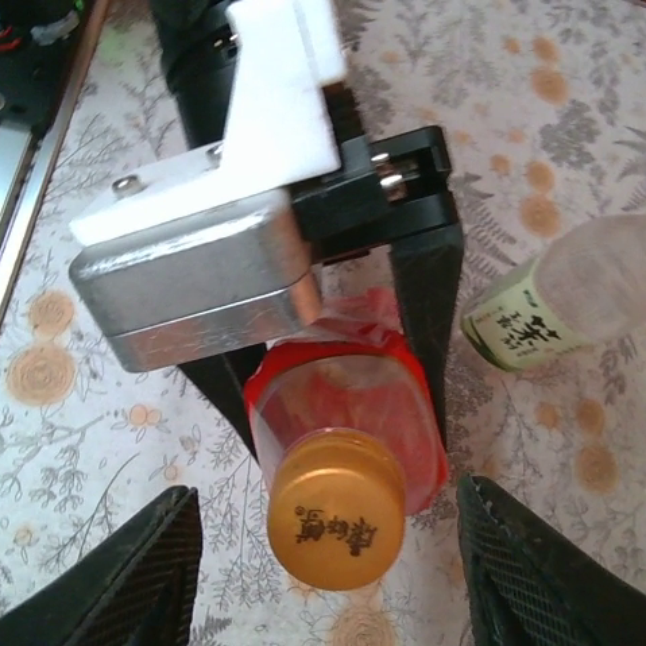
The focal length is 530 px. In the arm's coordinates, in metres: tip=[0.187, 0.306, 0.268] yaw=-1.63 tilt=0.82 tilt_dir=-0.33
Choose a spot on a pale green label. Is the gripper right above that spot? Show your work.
Pale green label: at (515, 331)
Going straight down, the gripper lands at: (315, 504)
Gap right in the picture ≈ 0.170 m
Gap up in the picture ≈ 0.098 m
Picture right, in the arm's axes = (cos(yaw), sin(yaw)) = (cos(-1.63), sin(-1.63)) = (-0.059, -0.998)
Picture up, in the arm's axes = (-sin(yaw), cos(yaw)) = (0.998, -0.059)
Move = gap right × picture right + gap up × picture up = 0.170 × (-0.059, -0.998) + 0.098 × (0.998, -0.059) = (0.088, -0.175) m
New position = tip + move = (0.187, 0.306) + (0.088, -0.175) = (0.275, 0.131) m
Distance to move = √(0.088² + (-0.175)²) = 0.196 m
Lined up (within 0.02 m)? 0.196 ≥ 0.02, so no
